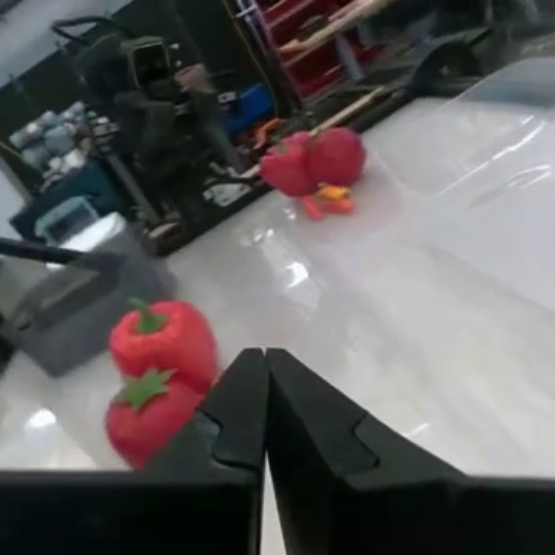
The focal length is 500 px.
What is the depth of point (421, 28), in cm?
324.9
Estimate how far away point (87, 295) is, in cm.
56.5
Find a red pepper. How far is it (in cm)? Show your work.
Location: (162, 338)
Endpoints: (113, 329), (216, 352)
Apparent span = √((216 − 113)² + (352 − 329)²) = 106 px
Physical span ≈ 8.3 cm
Depth = focal length × physical span / apparent span = 500 × 8.3 / 106 = 39.2 cm
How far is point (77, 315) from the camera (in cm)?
55.6
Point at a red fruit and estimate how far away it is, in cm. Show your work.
Location: (151, 409)
Endpoints: (114, 446), (173, 383)
Apparent span = √((173 − 114)² + (446 − 383)²) = 86 px
Physical span ≈ 5.4 cm
Depth = focal length × physical span / apparent span = 500 × 5.4 / 86 = 31.4 cm
